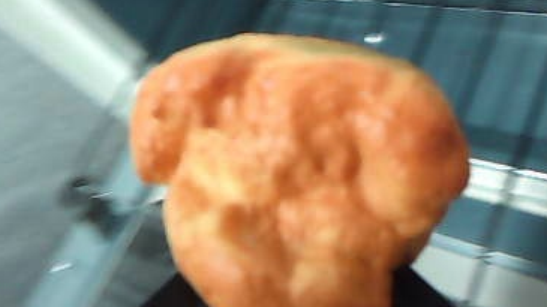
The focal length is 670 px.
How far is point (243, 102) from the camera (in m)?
0.090
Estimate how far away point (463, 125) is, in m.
0.278
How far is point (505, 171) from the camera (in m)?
0.255
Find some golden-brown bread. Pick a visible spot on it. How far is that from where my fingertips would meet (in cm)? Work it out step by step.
Where the fingertips would meet: at (297, 251), depth ≈ 12.3 cm
Golden-brown bread: at (307, 154), depth ≈ 8.6 cm
Forward = object depth - fingertip depth = 8.6 - 12.3 = -3.7 cm
Right of the fingertips ≈ 0.1 cm
Down from the fingertips ≈ -2.1 cm
Total distance = sqrt(forward^2 + right^2 + down^2) = sqrt((-3.7)^2 + 0.1^2 + (-2.1)^2) = 4.3 cm
